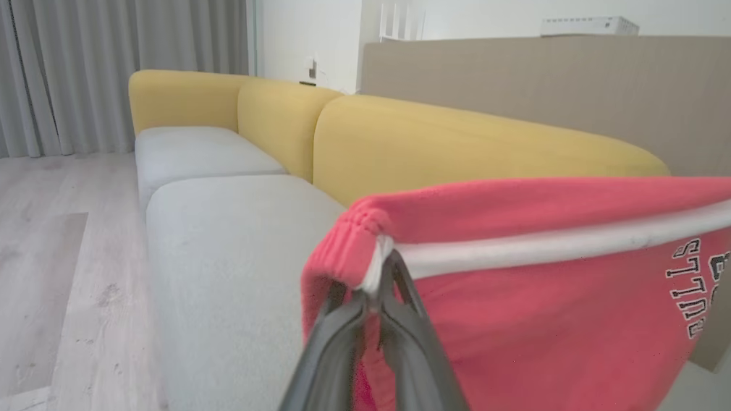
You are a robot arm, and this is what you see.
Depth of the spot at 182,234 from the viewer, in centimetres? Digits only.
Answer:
85.9
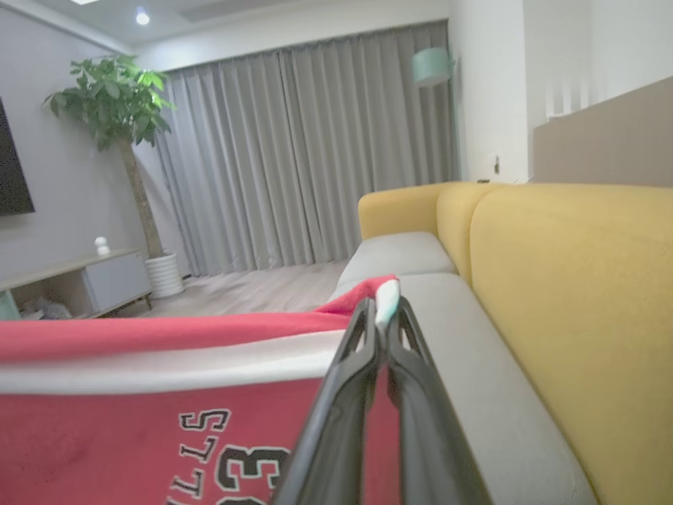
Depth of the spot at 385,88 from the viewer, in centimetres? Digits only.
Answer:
327.7
